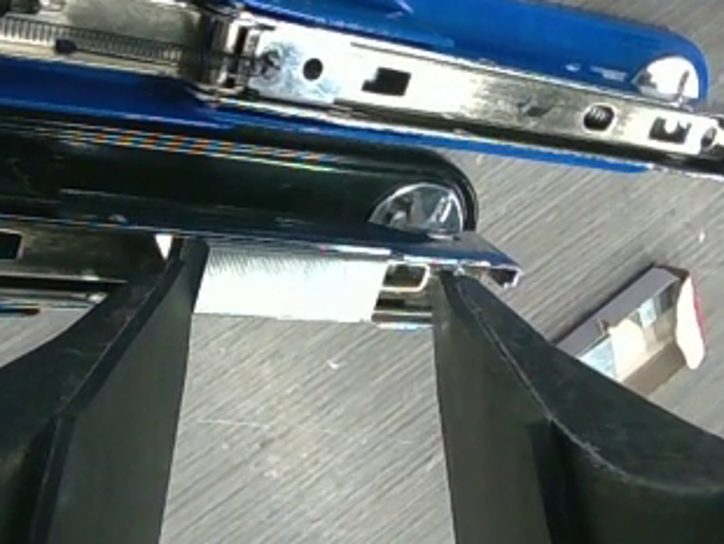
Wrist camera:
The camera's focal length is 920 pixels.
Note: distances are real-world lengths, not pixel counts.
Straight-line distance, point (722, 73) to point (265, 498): 16.7 centimeters.
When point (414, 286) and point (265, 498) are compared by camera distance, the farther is point (265, 498).
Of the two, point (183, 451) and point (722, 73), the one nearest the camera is point (183, 451).
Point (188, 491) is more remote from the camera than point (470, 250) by 3.8 centimeters.
